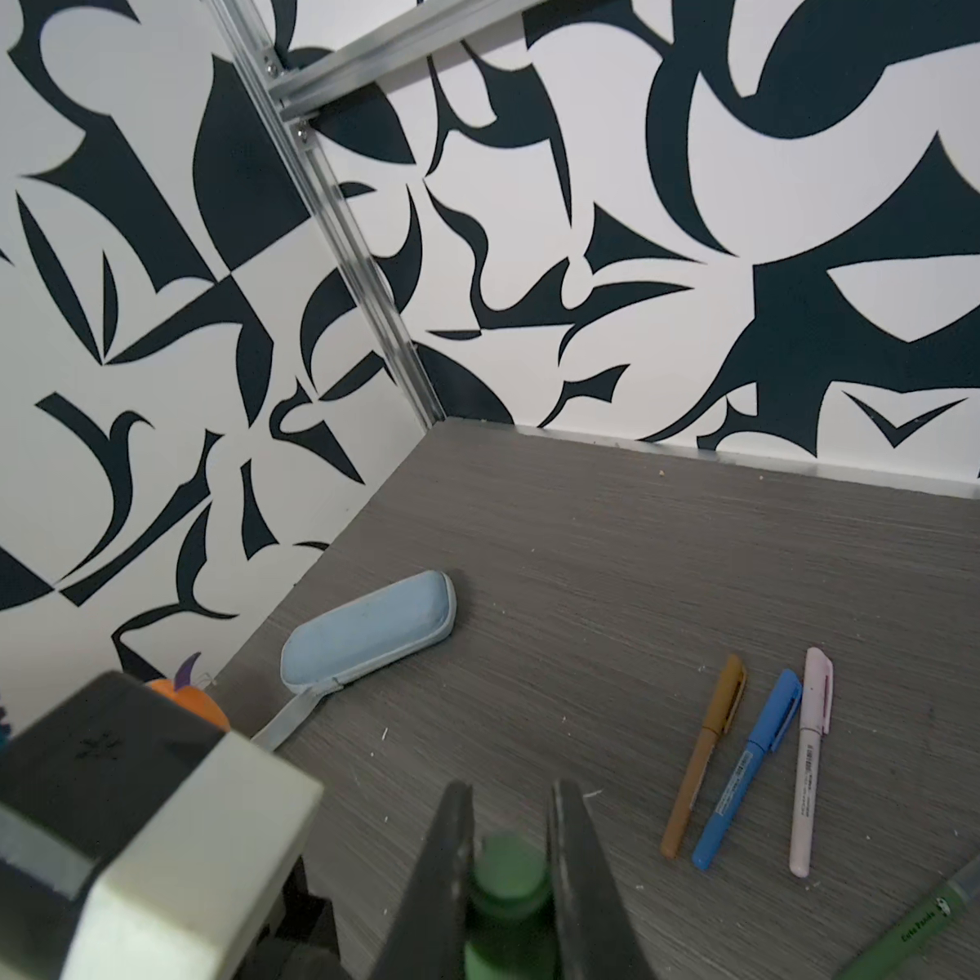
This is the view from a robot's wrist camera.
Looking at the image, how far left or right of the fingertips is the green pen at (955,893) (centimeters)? right by 23.1
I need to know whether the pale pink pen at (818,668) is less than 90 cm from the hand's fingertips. Yes.
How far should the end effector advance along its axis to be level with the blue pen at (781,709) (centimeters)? 21.6
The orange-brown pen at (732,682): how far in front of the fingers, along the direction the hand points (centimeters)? 24.3
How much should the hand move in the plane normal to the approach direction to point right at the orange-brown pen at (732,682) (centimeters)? right by 15.7; down by 20.8
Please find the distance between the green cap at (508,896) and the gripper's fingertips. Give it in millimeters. 20
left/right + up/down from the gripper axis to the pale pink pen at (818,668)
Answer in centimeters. right by 21.2; down by 18.7
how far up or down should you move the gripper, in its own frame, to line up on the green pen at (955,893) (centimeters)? down by 21.6
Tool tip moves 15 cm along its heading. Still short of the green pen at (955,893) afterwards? No.
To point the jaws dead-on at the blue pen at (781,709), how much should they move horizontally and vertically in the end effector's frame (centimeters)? right by 18.1; down by 20.5
